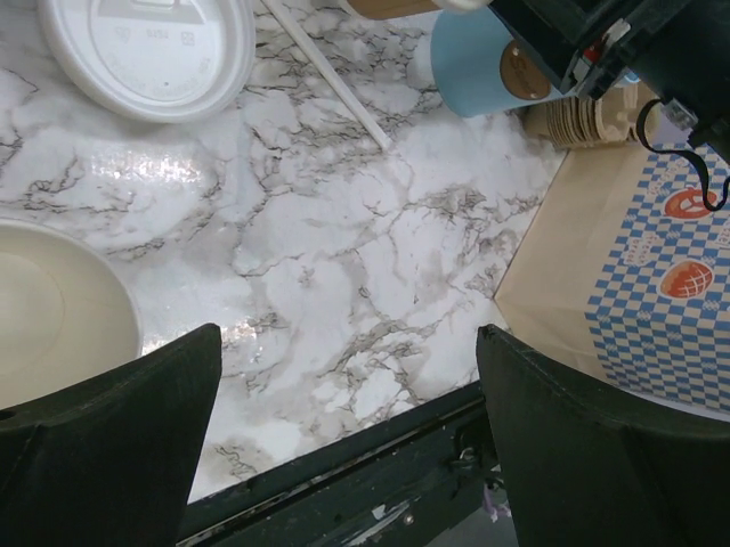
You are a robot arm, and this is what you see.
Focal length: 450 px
Q1. What's the approach distance from the fingertips to the paper bag @ (614, 287)?
A1. 20.3 centimeters

Q2. Say the depth of the white lid @ (165, 62).
A2. 22.5 centimeters

Q3. How far is the paper bag @ (614, 287) displaced sideways from the gripper fingers?
A3. right 25.9 centimeters

Q4. How far ahead, along the approach direction, is the taller light-blue cup @ (470, 42) from the gripper fingers?
A4. 32.3 centimeters

